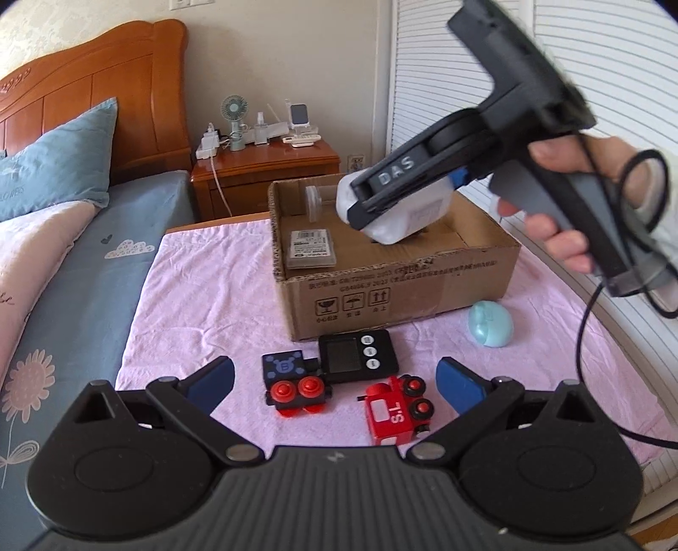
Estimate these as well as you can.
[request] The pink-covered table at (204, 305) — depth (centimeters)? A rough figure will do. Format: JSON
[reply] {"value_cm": 34}
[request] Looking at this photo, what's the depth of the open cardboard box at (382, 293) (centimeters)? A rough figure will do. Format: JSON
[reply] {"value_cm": 28}
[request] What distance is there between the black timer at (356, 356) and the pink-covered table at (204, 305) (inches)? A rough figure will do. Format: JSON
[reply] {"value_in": 7}
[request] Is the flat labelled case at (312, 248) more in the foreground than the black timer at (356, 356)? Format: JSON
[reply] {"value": false}
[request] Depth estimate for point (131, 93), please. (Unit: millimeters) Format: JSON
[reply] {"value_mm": 784}
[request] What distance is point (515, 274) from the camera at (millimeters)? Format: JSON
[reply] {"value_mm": 380}
